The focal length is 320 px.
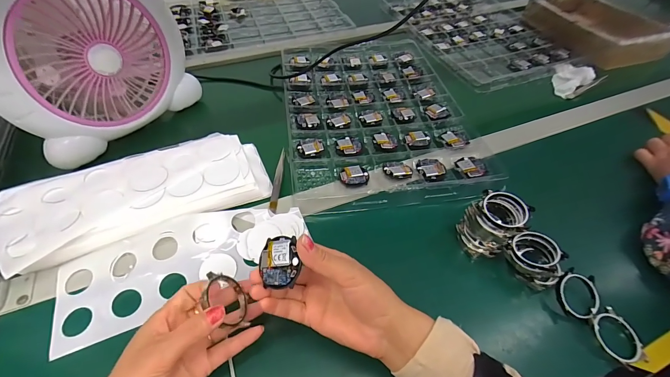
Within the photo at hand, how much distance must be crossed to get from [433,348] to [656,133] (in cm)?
54.1

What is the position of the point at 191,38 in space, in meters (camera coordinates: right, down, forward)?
(-0.322, -0.336, 0.712)

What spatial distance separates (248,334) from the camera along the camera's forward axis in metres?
0.28

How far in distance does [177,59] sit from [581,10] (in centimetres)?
99.4

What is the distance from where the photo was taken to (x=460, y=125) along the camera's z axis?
1.754 ft

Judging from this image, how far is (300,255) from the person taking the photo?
254mm

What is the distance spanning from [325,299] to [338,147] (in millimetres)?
268

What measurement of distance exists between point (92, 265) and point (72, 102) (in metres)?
0.23

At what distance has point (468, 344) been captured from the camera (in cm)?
26.4

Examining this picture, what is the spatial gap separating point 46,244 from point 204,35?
0.56 metres

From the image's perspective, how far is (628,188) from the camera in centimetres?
47.2

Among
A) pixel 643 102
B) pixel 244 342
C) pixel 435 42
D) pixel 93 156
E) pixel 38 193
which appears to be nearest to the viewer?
pixel 244 342

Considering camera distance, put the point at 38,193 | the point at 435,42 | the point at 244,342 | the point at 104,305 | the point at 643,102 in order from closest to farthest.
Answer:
1. the point at 244,342
2. the point at 104,305
3. the point at 38,193
4. the point at 643,102
5. the point at 435,42

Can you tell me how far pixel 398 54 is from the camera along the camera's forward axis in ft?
2.27

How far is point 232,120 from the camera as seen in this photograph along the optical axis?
22.81 inches

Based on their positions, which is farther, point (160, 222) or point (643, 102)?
point (643, 102)

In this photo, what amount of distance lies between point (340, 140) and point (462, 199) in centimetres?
20.8

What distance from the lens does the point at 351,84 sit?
623 mm

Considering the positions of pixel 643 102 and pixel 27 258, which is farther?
pixel 643 102

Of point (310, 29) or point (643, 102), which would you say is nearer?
point (643, 102)

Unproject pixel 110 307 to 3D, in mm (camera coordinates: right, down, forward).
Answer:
(-237, 126, 334)

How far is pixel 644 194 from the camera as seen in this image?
0.45 m

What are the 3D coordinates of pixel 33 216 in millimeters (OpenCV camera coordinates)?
(-343, 32, 361)
